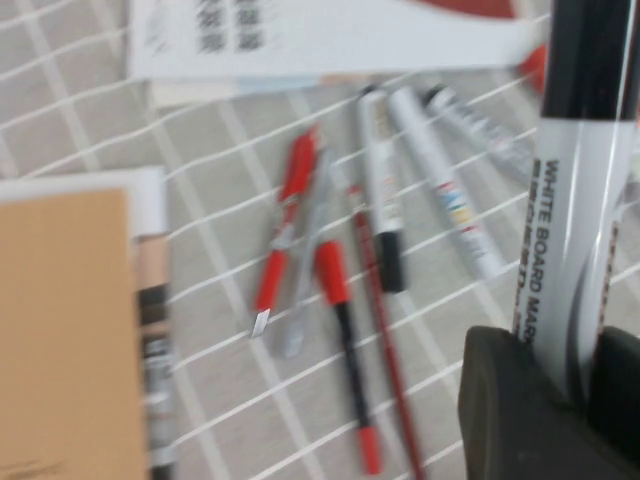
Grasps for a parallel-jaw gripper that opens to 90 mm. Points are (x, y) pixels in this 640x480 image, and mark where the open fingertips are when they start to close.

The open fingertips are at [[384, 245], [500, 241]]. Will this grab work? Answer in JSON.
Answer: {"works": false, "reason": "finger_hits_object"}

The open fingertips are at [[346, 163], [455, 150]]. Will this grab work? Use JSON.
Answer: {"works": true}

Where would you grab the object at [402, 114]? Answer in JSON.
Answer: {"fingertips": [[350, 189], [462, 175]]}

